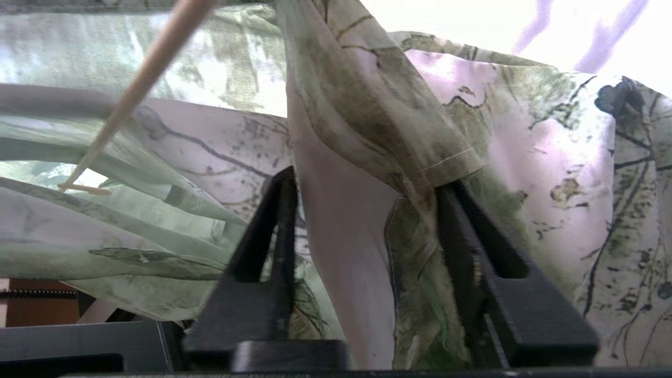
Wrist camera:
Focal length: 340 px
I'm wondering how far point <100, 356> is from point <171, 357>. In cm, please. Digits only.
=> 8.0
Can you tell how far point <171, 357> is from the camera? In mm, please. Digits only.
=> 441
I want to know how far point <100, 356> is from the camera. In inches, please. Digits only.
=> 15.6
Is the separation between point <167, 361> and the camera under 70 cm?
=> Yes.
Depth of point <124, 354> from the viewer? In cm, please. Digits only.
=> 41.7
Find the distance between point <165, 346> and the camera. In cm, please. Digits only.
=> 46.4
